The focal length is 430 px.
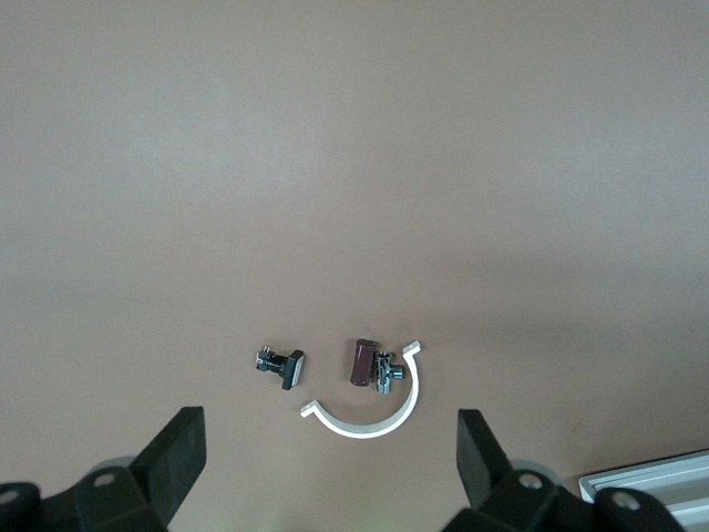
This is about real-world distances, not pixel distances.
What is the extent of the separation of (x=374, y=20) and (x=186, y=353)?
20.70 inches

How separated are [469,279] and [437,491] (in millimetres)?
332

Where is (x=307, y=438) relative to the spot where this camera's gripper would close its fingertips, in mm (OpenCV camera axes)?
(-66, 190, 481)

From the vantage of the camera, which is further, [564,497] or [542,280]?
[542,280]

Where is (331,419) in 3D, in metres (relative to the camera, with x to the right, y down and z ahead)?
(-0.039, 0.218, 0.630)

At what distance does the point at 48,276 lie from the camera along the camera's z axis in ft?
2.018

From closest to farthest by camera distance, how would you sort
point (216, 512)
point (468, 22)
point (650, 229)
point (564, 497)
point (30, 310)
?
point (564, 497) < point (468, 22) < point (650, 229) < point (30, 310) < point (216, 512)

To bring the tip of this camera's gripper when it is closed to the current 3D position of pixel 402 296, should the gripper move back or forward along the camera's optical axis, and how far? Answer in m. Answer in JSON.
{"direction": "forward", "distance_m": 0.441}

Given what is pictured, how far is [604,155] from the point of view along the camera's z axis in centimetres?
56.7

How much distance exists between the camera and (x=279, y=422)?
64.3 cm

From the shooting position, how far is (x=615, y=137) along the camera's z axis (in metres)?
0.562

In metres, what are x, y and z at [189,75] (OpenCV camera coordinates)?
(-0.222, -0.258, 0.564)

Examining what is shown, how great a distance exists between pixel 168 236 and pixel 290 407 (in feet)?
0.994

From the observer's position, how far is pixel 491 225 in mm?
586

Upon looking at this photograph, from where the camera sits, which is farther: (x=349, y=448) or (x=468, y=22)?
(x=349, y=448)

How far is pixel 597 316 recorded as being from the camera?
60.3 centimetres

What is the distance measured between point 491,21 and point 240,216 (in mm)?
414

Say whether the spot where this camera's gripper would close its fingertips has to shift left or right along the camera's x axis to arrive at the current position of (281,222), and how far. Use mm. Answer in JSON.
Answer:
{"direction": "left", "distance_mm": 95}

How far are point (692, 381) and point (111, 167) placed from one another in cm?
87.8

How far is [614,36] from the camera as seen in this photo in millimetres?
542

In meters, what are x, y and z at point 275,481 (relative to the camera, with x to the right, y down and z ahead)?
(-0.128, 0.325, 0.659)

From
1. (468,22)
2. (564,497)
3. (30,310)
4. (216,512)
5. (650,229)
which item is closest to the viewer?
(564,497)

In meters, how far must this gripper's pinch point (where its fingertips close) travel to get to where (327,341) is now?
0.458

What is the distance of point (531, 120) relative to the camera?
0.561m

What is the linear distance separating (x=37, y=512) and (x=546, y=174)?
0.604 meters

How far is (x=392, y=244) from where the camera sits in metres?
0.594

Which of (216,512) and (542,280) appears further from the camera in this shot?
(216,512)
